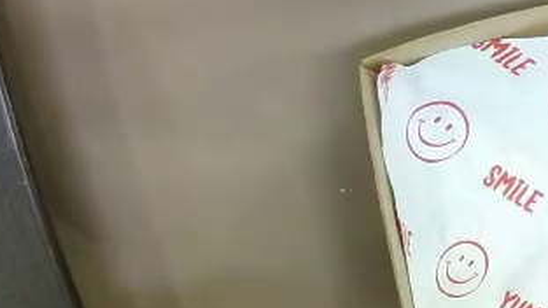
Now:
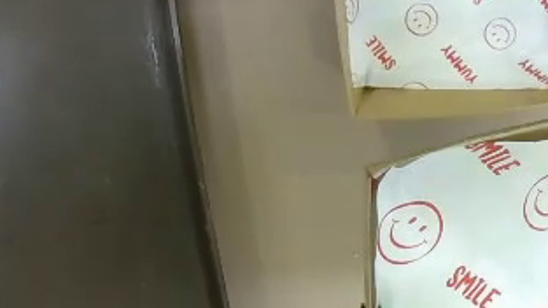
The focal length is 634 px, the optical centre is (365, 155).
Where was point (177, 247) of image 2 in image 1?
out of view
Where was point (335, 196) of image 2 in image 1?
[279, 56]
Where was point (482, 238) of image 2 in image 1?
moved
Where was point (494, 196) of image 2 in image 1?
moved
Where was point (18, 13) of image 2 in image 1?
out of view
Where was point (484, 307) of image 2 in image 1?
moved
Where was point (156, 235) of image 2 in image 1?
out of view
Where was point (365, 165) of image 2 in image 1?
out of view
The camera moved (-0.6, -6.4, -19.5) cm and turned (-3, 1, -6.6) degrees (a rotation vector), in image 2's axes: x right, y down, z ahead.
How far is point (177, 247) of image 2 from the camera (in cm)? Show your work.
In image 1: out of view, so can't triangulate
Estimated depth ≈ 36.9 cm
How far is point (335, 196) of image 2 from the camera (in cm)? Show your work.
In image 1: (279, 56)
Lens distortion: small
Without the rotation = (279, 56) rotated by (3, -1, 6.6) degrees = (281, 11)
Shift in y = 11 - 196 = -185 px
Pixels from centre = 11 - 155 = -144 px
Depth = (focal length · move down - pixels from centre · move ahead) / shift = (634 · (-6.4) - (-144) · (-19.5)) / (-185) = (-4057.6 - 2808) / (-185) = -6865.6 / (-185) = 37.1 cm
